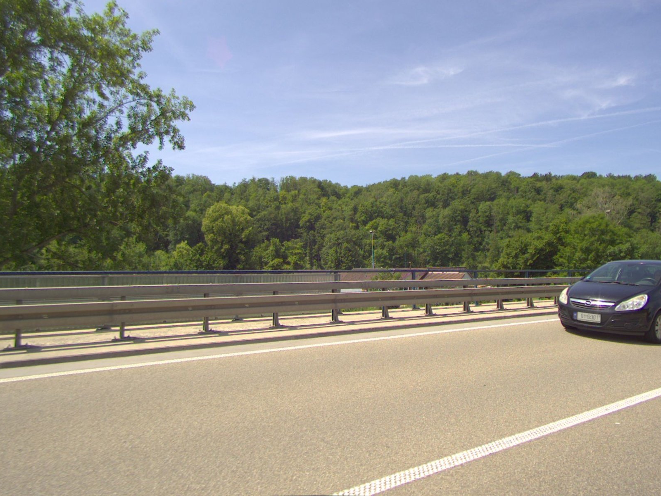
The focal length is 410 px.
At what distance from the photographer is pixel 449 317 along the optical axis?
9.11 m

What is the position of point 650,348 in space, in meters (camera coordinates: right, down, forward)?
(5.07, 1.53, 6.56)

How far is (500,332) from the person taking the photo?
7487 millimetres

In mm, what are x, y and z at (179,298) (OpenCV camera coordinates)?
(-2450, 791, 6552)

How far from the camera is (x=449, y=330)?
294 inches

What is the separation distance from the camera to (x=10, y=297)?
250 inches

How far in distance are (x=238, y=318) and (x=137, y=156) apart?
16.0 meters

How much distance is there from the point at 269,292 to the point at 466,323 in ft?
13.3

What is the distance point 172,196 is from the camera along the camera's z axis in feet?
71.6

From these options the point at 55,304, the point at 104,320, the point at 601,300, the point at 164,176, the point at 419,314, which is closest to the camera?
the point at 55,304

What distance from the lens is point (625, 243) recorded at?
154 ft

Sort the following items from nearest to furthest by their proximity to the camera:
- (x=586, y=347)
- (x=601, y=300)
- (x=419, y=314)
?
(x=586, y=347)
(x=601, y=300)
(x=419, y=314)

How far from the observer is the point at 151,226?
845 inches

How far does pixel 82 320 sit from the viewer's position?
689cm

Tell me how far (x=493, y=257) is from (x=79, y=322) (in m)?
80.7

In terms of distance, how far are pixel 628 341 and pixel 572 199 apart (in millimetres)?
73071

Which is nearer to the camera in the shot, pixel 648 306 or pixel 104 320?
pixel 104 320

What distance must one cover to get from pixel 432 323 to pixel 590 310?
3.48m

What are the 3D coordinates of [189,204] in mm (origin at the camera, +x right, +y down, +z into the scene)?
(-7385, -2176, 21093)

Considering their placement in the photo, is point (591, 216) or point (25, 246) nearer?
point (25, 246)

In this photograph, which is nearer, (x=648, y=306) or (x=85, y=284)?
(x=85, y=284)

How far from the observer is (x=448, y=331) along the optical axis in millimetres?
7393

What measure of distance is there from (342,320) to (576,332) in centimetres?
437
